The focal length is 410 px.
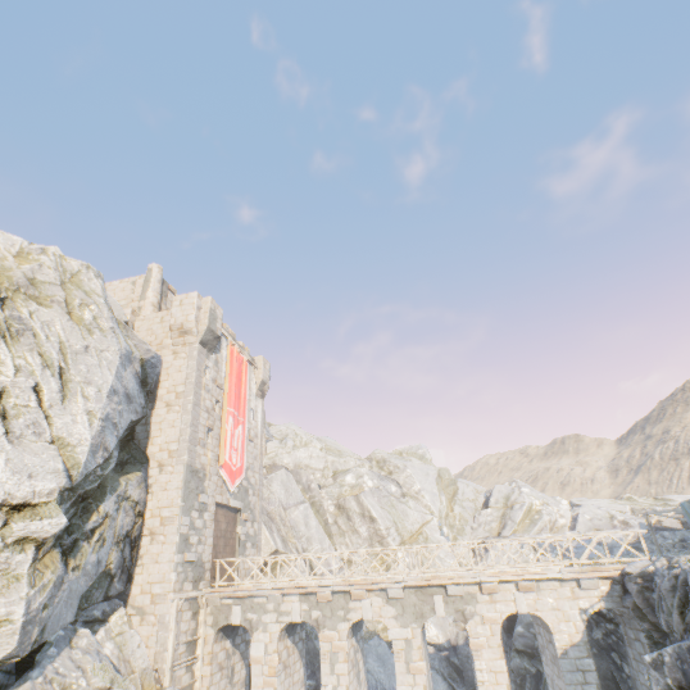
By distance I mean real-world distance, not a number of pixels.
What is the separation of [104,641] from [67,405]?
8.37 metres

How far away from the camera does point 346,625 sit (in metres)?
16.3

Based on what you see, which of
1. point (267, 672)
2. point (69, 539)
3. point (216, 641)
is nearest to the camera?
point (69, 539)

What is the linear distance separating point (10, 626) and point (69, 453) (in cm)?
438

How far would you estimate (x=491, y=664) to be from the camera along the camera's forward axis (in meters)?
14.8

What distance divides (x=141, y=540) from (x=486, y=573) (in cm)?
1462

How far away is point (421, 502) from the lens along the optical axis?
3660 centimetres

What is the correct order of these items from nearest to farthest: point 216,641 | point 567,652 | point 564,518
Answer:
point 567,652, point 216,641, point 564,518

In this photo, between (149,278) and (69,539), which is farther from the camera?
(149,278)

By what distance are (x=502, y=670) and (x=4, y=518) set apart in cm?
1699

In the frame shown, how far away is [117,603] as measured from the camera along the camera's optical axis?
15.5 meters

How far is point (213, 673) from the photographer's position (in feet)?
54.8

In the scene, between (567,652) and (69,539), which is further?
(567,652)

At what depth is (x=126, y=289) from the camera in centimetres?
2814

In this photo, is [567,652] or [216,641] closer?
[567,652]

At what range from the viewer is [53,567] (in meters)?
10.5

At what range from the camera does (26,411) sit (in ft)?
37.3

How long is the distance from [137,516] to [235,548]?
23.3 ft

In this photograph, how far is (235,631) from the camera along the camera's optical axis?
18.9 m

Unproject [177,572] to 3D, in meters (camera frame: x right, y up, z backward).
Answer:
(-7.05, -9.64, -16.51)

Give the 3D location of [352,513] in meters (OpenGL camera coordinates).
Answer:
(0.56, -14.30, -33.66)

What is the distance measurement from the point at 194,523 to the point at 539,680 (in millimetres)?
21866

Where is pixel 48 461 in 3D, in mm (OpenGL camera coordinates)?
(-8261, -3269, -10988)
